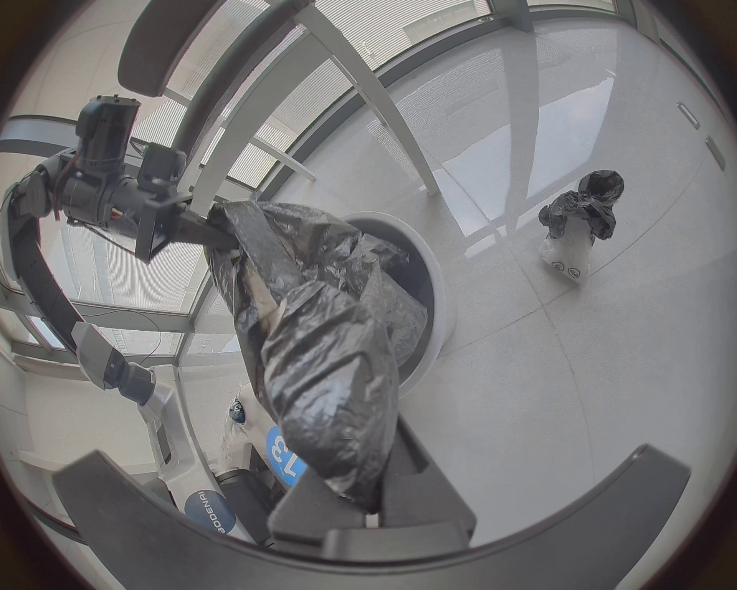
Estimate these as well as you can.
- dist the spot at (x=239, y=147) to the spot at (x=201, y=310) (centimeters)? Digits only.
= 164.4
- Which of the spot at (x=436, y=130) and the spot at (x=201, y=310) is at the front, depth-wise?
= spot at (x=436, y=130)
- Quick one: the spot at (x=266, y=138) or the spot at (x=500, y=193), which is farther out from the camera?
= spot at (x=266, y=138)
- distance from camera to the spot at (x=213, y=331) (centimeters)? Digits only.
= 110.2
